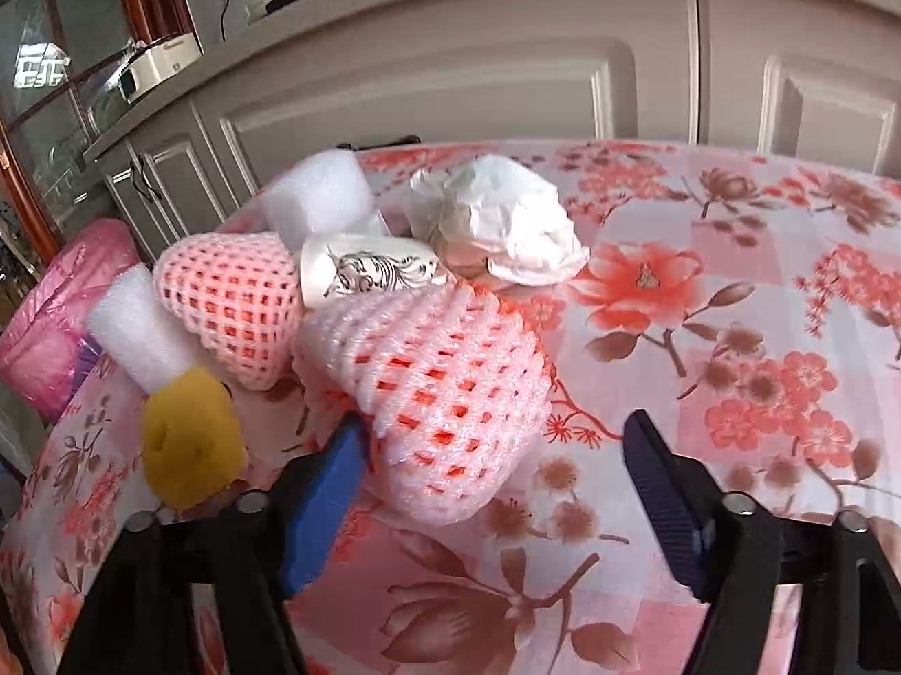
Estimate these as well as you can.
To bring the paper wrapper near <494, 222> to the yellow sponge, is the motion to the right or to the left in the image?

left

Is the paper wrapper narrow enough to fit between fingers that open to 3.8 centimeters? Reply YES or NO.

NO.

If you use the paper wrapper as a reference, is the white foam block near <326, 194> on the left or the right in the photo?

left

